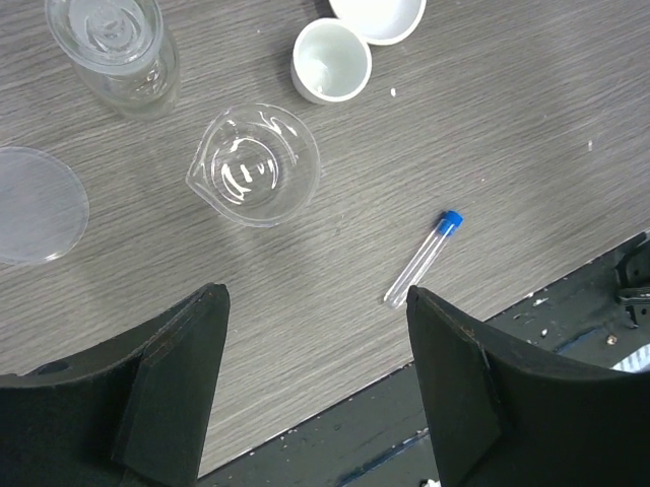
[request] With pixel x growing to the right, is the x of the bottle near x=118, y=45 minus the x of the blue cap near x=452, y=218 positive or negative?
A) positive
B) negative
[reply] B)
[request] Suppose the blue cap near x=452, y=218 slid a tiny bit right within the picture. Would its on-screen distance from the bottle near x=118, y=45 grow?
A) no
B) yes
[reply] B)
